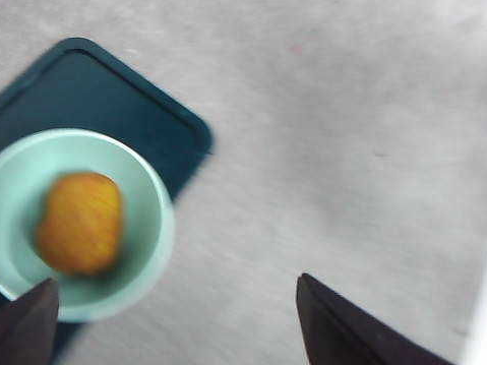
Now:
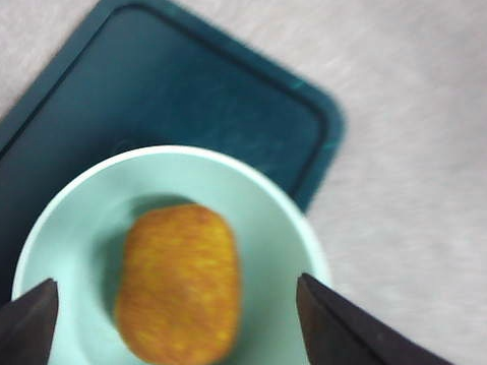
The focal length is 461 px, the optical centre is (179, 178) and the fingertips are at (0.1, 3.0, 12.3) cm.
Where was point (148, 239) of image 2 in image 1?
[64, 189]
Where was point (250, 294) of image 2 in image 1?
[128, 232]
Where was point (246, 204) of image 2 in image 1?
[131, 176]
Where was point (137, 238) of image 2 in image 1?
[57, 189]
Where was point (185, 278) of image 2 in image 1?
[83, 212]
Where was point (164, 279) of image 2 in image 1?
[70, 211]
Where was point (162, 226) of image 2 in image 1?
[74, 182]
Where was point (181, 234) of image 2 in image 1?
[85, 187]
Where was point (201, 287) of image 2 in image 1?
[93, 217]
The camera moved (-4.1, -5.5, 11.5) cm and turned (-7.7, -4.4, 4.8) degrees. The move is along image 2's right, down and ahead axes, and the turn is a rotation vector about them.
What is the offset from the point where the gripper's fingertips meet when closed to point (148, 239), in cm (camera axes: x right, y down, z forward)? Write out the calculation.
Same point in image 1: (64, 189)
Lens distortion: small
With the camera's turn undone = (64, 189) rotated by (7.7, 4.4, -4.8) degrees = (99, 135)
Parallax in y = 135 − 239 = -104 px
Pixels from centre = 135 − 178 = -43 px
Depth = (focal length × move down − pixels from centre × move ahead) / parallax = (461 × (-5.5) − (-43) × 11.5) / (-104) = (-2535.5 − (-494.5)) / (-104) = -2041 / (-104) = 19.6 cm
Right of the camera = (x − centre x) × depth / focal length = (148 − 179) × 19.6 / 461 = -1.3 cm
Down from the camera = (y − centre y) × depth / focal length = (239 − 178) × 19.6 / 461 = 2.6 cm
Offset = (right, down, depth) − fingertips = (-1.3, 2.6, 19.6) − (0.1, 3.0, 12.3) = (-1.4, -0.4, 7.3) cm
Is that point where the fingertips would close? no
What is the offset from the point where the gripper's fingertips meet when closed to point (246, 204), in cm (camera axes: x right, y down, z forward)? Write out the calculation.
Same point in image 1: (131, 176)
Lens distortion: small
With the camera's turn undone = (131, 176) rotated by (7.7, 4.4, -4.8) degrees = (164, 116)
Parallax in y = 116 − 204 = -88 px
Pixels from centre = 116 − 178 = -62 px
Depth = (focal length × move down − pixels from centre × move ahead) / parallax = (461 × (-5.5) − (-62) × 11.5) / (-88) = (-2535.5 − (-713)) / (-88) = -1822.5 / (-88) = 20.7 cm
Right of the camera = (x − centre x) × depth / focal length = (246 − 179) × 20.7 / 461 = 3.0 cm
Down from the camera = (y − centre y) × depth / focal length = (204 − 178) × 20.7 / 461 = 1.2 cm
Offset = (right, down, depth) − fingertips = (3.0, 1.2, 20.7) − (0.1, 3.0, 12.3) = (2.9, -1.8, 8.4) cm
Is that point where the fingertips would close? no
